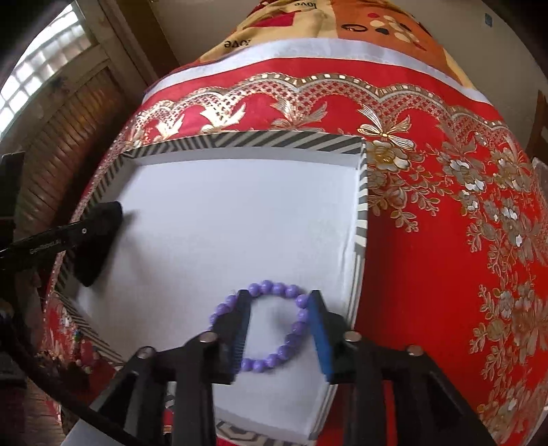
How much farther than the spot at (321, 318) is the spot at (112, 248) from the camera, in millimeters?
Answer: 107
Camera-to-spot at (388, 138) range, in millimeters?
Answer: 190
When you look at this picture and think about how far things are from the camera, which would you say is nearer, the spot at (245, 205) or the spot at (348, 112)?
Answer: spot at (245, 205)
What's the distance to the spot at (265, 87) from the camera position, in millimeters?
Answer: 231
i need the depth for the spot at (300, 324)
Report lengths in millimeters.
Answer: 126
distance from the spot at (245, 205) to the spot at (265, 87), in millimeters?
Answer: 186
